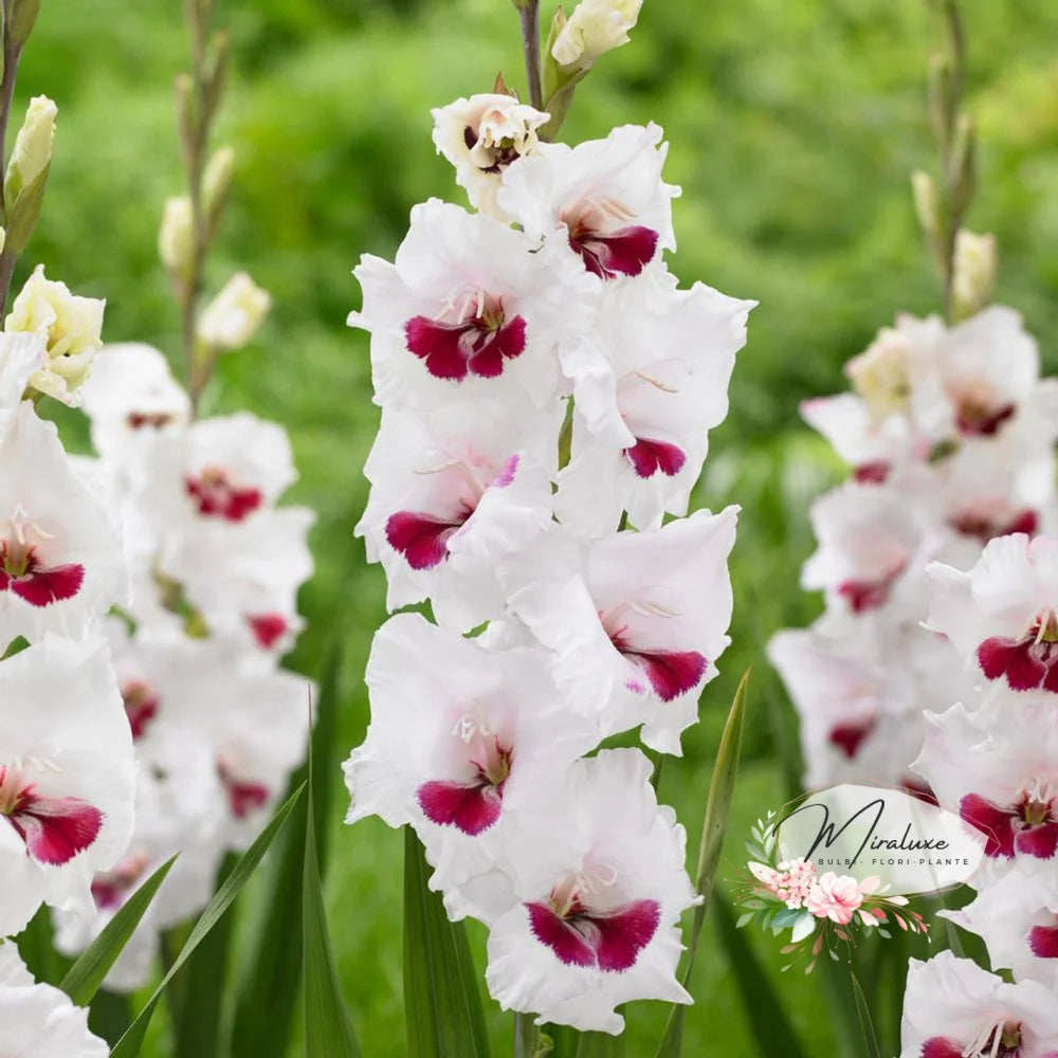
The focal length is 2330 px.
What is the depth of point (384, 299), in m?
0.994
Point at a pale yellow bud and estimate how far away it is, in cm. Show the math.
Pixel: (58, 332)
Endpoints: (39, 265), (77, 401)
Span in the image = √((77 - 39)² + (401 - 265)²) = 141 px
True span ≈ 6.3 cm
Distance = focal length × true span / span in the image = 2330 × 6.3 / 141 = 104.1 cm
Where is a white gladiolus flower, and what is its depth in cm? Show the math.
Pixel: (461, 751)
Endpoints: (440, 628), (489, 906)
Span in the image = √((489 - 440)² + (906 - 628)²) = 282 px
True span ≈ 11.9 cm
Distance = focal length × true span / span in the image = 2330 × 11.9 / 282 = 98.3 cm
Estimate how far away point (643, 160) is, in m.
0.988
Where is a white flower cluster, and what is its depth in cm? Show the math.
Pixel: (543, 552)
Endpoints: (530, 108), (549, 1016)
Span in the image = √((549 - 530)² + (1016 - 108)²) = 908 px
True span ≈ 38.6 cm
Distance = focal length × true span / span in the image = 2330 × 38.6 / 908 = 99.1 cm
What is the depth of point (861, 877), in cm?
102.5
